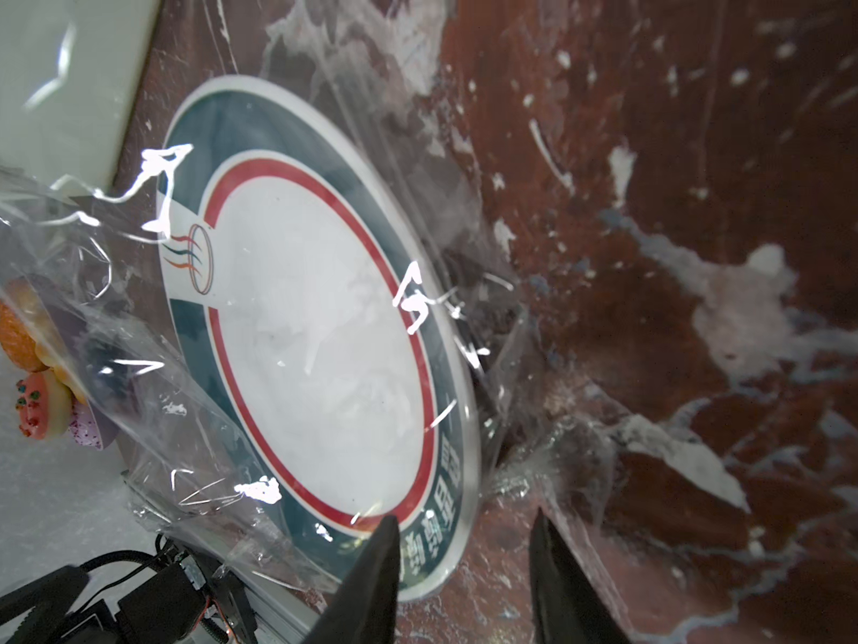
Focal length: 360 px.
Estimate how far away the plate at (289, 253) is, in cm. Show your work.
Actual span: about 19.8 cm
Edges: (201, 86), (438, 586)
Span in pixels = sqrt((438 - 201)^2 + (586 - 86)^2) = 553 px
Depth = focal length * actual span / span in pixels = 360 * 19.8 / 553 = 12.9 cm
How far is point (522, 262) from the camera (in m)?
0.089
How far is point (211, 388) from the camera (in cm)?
21.3
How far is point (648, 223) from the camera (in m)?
0.072
